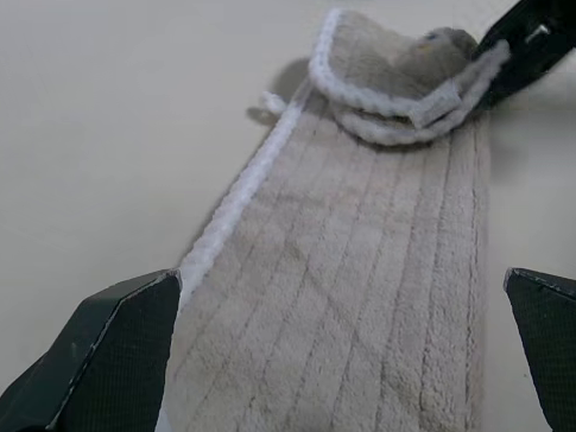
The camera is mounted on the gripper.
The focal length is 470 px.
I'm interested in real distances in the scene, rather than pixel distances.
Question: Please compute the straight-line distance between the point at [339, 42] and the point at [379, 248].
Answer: Looks like 16.1 cm.

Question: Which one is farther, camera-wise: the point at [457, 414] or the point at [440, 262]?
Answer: the point at [440, 262]

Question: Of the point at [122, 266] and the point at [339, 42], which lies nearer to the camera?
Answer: The point at [122, 266], it seems.

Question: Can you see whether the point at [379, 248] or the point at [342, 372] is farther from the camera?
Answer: The point at [379, 248], by depth.

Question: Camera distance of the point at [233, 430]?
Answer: It's roughly 13.4 cm from the lens.

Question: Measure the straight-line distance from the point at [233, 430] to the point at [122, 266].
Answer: About 8.4 cm apart.

